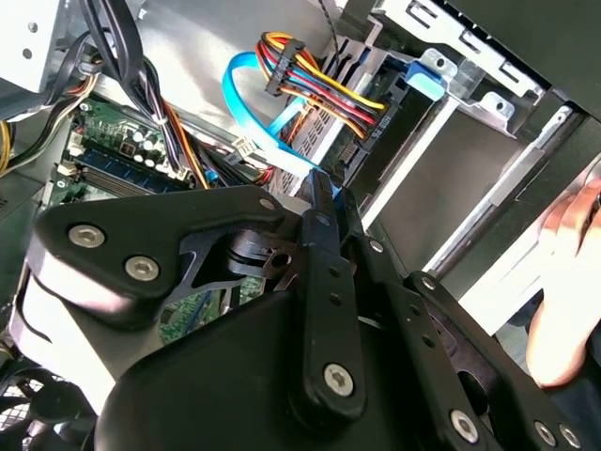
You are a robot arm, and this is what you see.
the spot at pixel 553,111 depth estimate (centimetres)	15.7
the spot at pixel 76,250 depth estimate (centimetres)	6.7
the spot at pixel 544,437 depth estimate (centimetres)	7.6
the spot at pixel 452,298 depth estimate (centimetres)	11.6
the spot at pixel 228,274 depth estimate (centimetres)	11.1
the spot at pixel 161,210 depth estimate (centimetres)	8.8
